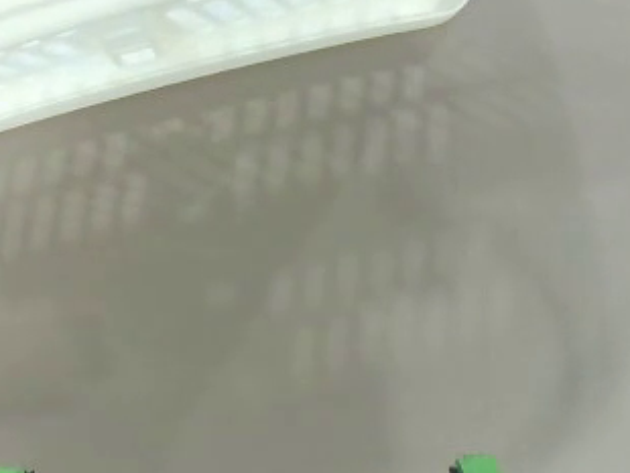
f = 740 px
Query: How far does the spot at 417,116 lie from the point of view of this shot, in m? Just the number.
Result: 0.253
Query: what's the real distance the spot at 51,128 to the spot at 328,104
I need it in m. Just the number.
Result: 0.097
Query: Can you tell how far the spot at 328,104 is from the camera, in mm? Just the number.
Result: 252
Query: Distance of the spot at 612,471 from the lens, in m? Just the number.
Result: 0.254
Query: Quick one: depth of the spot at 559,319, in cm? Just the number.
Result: 25.4
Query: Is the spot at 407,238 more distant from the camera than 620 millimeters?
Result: no
